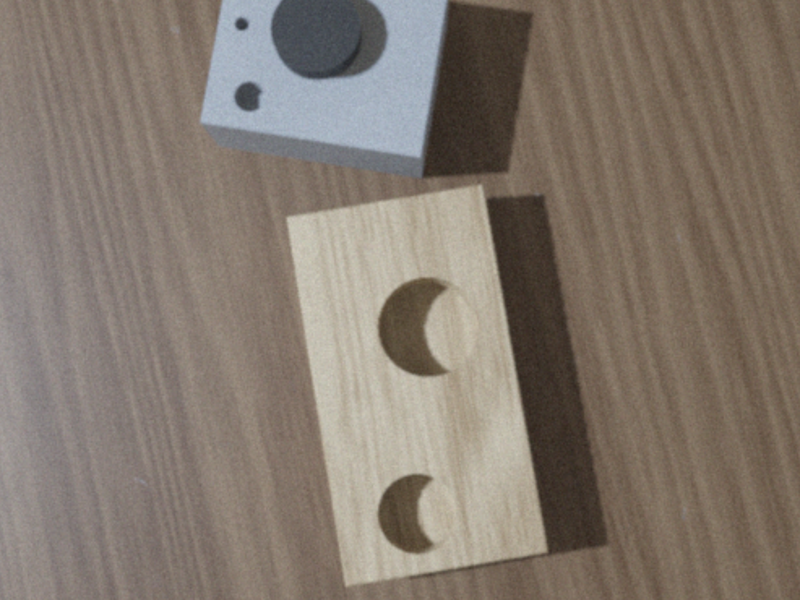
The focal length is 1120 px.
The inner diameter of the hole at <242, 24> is 0.5 cm.
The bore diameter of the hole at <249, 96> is 1.0 cm.
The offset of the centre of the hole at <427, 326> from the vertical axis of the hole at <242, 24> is 11.0 cm.
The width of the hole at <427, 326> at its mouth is 3.1 cm.
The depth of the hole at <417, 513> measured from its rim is 1.4 cm.
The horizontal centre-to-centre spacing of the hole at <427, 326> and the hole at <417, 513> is 5.7 cm.
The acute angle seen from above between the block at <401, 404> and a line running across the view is 80°.
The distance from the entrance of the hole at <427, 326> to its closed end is 1.7 cm.
